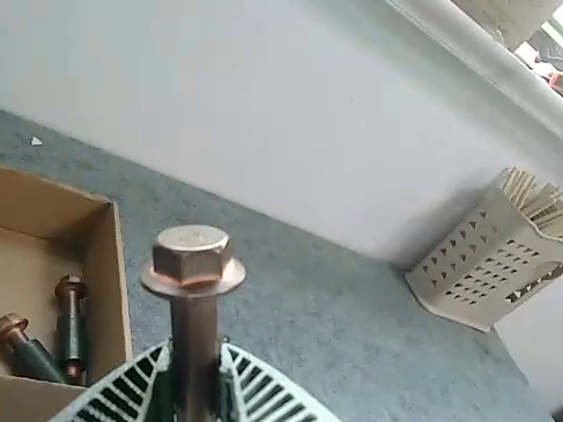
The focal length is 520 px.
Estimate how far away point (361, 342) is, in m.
0.505
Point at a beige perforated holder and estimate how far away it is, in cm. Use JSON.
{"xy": [496, 260], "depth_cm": 59.6}
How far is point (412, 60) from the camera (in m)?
0.488
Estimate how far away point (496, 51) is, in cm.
49.1
